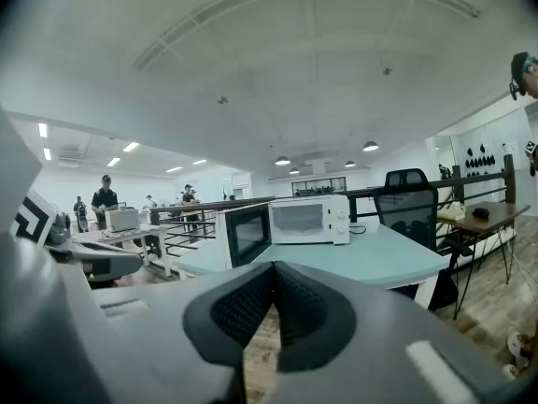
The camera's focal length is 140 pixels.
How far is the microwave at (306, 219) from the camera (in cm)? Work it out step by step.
Real size ≈ 45.8 cm
Opposite edges: (269, 219), (348, 219)
Size in pixels = 348 − 269 = 79 px
Depth = focal length × real size ÷ size in pixels = 140 × 45.8 ÷ 79 = 81.2 cm
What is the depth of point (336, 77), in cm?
231.6
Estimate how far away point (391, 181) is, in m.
1.052
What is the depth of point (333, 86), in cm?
256.3
